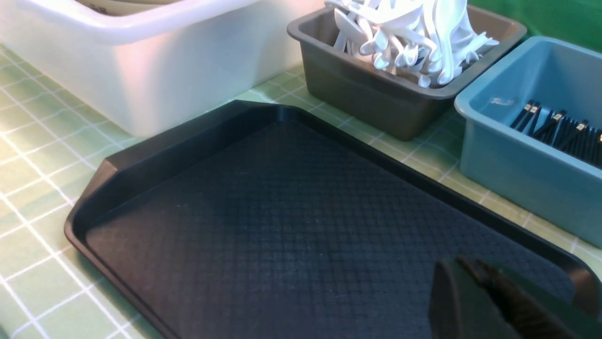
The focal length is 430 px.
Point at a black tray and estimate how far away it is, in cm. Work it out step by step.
Pixel: (282, 211)
Edge pixels: (66, 219), (506, 219)
Apparent size = 506 - 66 = 440 px
Physical size ≈ 40.6 cm
Depth = focal length × physical size / apparent size = 430 × 40.6 / 440 = 39.7 cm
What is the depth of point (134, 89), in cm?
43.5
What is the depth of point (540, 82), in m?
0.595
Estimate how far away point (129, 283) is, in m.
0.344
